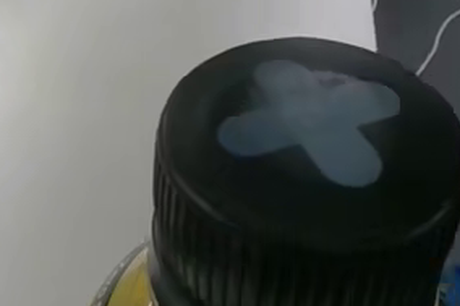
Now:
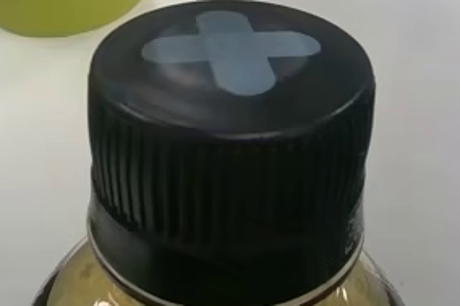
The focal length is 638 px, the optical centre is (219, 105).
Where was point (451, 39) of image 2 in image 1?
out of view
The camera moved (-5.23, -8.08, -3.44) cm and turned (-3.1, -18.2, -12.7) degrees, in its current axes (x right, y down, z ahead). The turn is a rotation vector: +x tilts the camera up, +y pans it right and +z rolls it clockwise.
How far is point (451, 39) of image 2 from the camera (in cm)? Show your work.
Same point in image 1: out of view, so can't triangulate
Depth ≈ 52.7 cm
